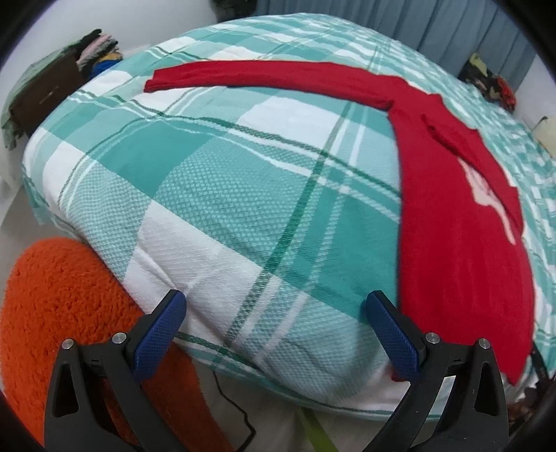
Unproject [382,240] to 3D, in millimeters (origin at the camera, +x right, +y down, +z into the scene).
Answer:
(66, 6, 122)

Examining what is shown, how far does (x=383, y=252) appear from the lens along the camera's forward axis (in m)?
0.119

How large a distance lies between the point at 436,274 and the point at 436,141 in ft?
0.640

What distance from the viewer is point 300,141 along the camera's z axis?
15.5 cm

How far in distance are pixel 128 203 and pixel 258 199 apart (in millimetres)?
81

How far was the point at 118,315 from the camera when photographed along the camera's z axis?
8.9 centimetres

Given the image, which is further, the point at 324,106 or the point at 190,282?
the point at 324,106

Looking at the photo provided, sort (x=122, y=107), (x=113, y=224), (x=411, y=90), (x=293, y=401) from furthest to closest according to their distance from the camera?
1. (x=411, y=90)
2. (x=122, y=107)
3. (x=293, y=401)
4. (x=113, y=224)

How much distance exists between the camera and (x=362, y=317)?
0.343ft

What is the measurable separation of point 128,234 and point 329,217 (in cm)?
12.2

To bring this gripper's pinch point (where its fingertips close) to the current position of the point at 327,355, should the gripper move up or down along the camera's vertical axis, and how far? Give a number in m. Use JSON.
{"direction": "down", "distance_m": 0.035}

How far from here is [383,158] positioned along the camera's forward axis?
15.9 centimetres

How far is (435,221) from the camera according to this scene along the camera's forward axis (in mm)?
130

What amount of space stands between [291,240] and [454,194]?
17.1 centimetres

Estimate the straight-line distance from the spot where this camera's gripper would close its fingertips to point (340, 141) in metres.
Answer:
0.124

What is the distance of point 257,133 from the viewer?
0.156 m

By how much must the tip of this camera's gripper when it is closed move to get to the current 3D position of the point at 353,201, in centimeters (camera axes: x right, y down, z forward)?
(5.1, -5.3, 0.1)

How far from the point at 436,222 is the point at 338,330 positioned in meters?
0.110

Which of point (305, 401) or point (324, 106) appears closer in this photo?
point (305, 401)

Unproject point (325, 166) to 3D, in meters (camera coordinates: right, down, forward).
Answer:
(0.035, -0.044, 0.143)

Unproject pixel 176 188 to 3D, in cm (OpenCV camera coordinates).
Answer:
(-5.8, -2.4, 11.5)

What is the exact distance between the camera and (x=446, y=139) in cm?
20.3

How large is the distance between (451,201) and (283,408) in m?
0.607

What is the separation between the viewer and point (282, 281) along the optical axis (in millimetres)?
108

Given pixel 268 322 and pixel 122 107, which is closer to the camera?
pixel 268 322

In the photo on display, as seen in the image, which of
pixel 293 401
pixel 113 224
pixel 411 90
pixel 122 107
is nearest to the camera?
pixel 113 224

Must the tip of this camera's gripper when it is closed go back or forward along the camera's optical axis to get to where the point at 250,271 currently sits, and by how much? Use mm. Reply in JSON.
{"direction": "back", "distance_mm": 22}
